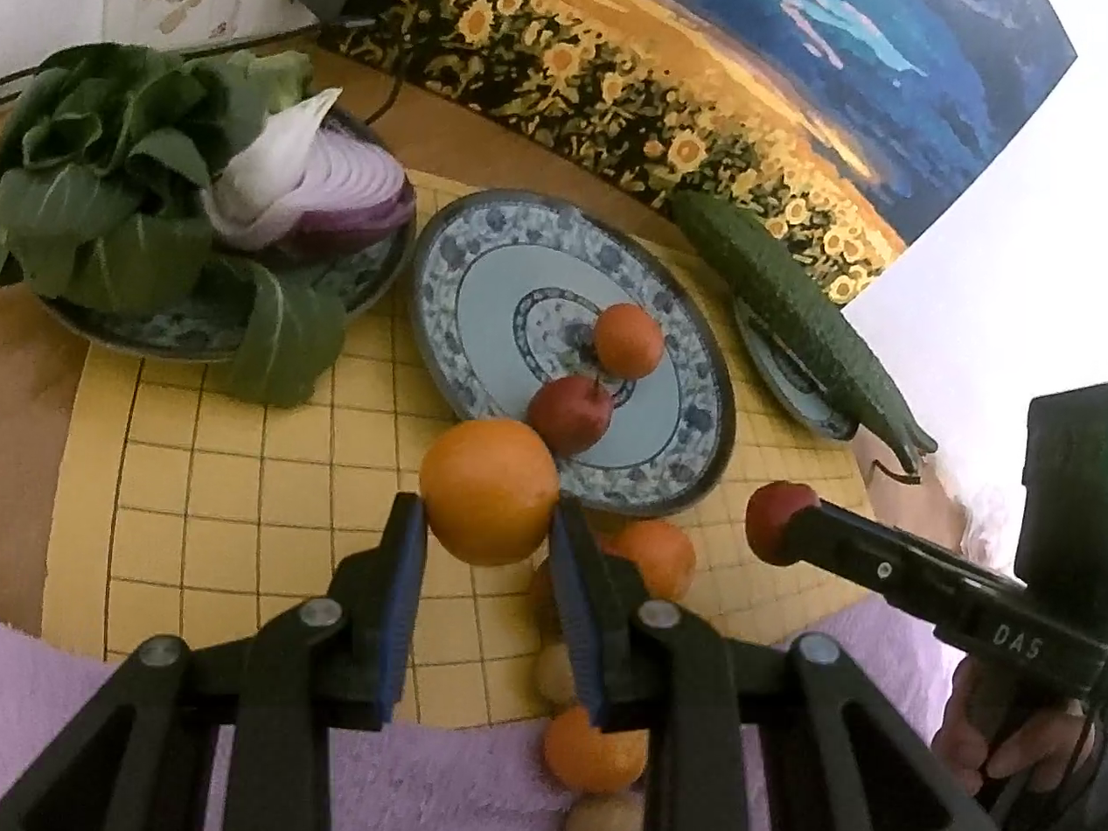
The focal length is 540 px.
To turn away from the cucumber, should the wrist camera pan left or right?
Left.
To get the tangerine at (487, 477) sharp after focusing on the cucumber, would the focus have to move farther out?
No.
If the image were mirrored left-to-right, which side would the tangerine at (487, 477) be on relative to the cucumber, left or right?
Right.
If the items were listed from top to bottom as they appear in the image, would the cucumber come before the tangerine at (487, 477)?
Yes.
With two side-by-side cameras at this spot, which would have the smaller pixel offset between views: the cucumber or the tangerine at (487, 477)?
The cucumber.
